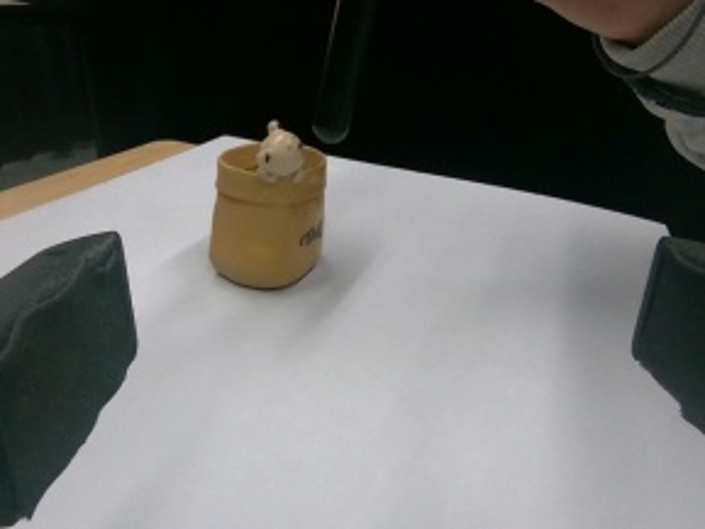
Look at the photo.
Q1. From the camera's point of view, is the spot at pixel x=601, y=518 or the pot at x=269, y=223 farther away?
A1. the pot at x=269, y=223

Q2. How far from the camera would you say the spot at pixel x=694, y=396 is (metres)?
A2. roughly 0.081 m

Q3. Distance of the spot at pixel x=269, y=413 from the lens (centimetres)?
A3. roughly 24.9 cm

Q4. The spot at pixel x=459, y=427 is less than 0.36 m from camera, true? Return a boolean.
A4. true

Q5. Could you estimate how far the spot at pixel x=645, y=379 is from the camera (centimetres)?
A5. roughly 29.5 cm

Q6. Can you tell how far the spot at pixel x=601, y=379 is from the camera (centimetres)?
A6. roughly 29.2 cm

